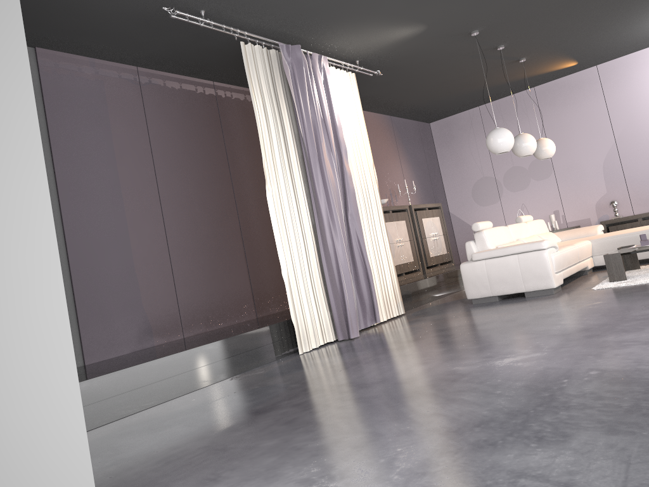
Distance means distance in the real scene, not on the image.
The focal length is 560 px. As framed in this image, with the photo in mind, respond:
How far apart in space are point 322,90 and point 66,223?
269 centimetres

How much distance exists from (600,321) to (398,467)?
2.36 m

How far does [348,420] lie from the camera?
2.52m

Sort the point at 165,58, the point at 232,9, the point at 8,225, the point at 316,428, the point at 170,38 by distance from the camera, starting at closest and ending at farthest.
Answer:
the point at 8,225 → the point at 316,428 → the point at 232,9 → the point at 170,38 → the point at 165,58

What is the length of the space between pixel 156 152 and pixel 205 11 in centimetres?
150

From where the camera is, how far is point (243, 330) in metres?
4.90

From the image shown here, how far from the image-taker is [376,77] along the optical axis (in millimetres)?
7386

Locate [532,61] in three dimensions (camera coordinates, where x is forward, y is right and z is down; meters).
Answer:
(8.07, 2.98, -2.21)

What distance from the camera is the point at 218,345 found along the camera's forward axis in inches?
171

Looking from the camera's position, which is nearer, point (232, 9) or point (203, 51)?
point (232, 9)

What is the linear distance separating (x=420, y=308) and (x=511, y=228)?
1.48 meters

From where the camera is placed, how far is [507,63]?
7.89m

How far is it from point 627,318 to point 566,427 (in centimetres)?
201

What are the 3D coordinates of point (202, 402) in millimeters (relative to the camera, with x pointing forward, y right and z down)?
(3586, -779, 1195)

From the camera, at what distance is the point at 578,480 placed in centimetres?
151

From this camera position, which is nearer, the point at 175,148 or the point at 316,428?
the point at 316,428

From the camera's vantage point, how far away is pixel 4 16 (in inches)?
78.0

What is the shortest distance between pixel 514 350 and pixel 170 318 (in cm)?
323

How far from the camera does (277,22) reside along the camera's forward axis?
521 cm

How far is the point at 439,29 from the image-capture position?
20.2ft

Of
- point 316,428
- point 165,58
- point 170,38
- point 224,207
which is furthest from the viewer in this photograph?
point 224,207

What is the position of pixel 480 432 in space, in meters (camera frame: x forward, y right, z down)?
(2.03, 0.56, 0.78)

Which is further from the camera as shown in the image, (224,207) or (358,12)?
(224,207)
